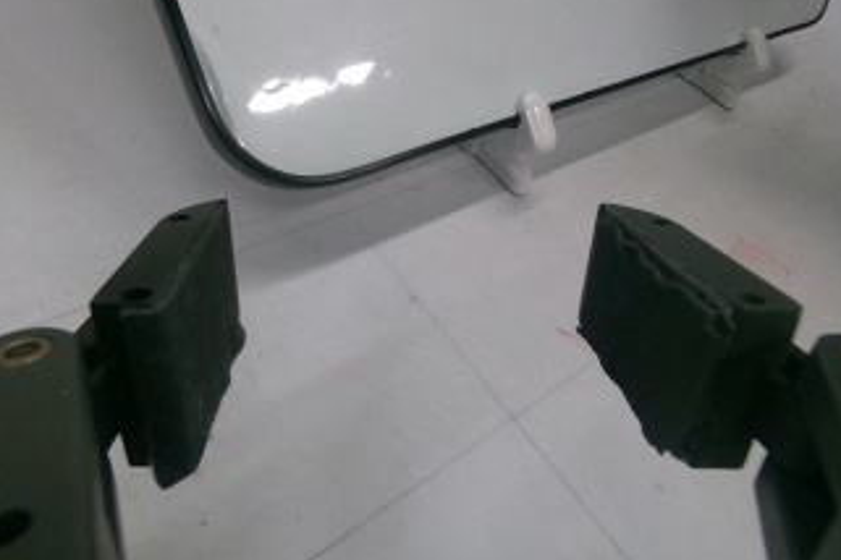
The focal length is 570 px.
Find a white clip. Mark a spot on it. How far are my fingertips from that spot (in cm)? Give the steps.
Where the fingertips would meet: pixel (402, 271), depth ≈ 10.8 cm
White clip: pixel (501, 150), depth ≈ 22.3 cm
Ahead = object depth − fingertip depth = 22.3 − 10.8 = 11.5 cm
Right of the fingertips ≈ 4.4 cm
Down from the fingertips ≈ -5.3 cm
Distance = √(ahead² + right² + down²) = √(11.5² + 4.4² + (-5.3)²) = 13.4 cm
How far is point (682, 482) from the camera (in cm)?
17.1
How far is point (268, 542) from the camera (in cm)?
13.7
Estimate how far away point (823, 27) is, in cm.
41.9
